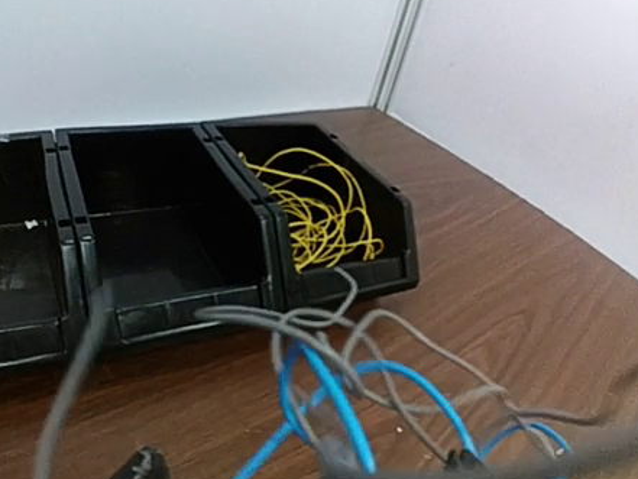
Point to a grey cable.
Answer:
[245, 316]

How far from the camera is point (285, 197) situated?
1.321ft

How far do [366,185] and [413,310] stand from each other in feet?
0.35

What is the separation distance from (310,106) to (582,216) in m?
0.45

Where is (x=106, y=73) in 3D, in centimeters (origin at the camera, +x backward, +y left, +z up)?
(-48.4, 23.6, 18.4)

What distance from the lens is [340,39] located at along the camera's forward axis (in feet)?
2.29

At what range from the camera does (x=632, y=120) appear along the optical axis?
552 millimetres

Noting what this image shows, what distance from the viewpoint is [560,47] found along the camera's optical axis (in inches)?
23.54

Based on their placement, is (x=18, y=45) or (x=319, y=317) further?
(x=18, y=45)

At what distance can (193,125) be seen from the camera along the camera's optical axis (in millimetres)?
383

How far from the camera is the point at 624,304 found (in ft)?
1.59

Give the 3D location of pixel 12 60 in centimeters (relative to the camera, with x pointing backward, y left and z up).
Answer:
(-40.0, 30.9, 18.0)

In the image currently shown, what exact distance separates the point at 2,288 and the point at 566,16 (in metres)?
0.73

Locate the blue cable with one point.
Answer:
(353, 420)

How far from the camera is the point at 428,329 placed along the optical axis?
0.38 m

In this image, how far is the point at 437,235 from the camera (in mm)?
501

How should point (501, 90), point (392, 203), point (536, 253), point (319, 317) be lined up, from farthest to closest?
point (501, 90) > point (536, 253) > point (392, 203) > point (319, 317)

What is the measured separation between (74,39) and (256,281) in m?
0.34

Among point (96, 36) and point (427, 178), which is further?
point (427, 178)
